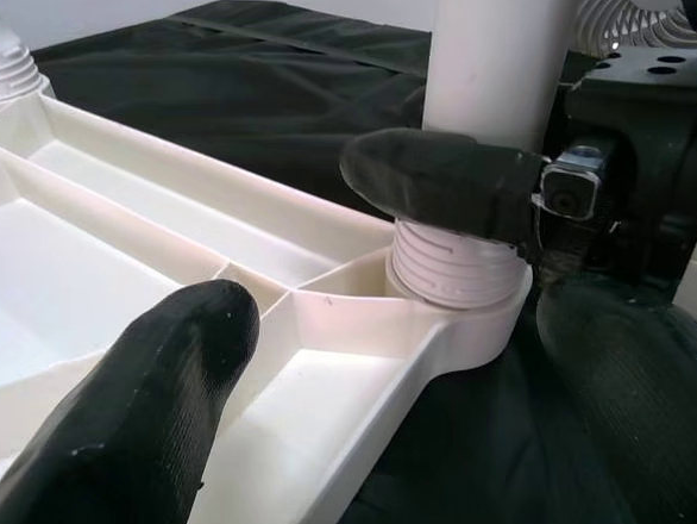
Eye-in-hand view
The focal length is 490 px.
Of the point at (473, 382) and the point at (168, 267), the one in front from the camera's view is the point at (473, 382).
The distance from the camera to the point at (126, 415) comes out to 0.06 m.
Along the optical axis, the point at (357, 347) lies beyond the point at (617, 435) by 0.10 m.
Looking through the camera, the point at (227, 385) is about 0.09 m away.
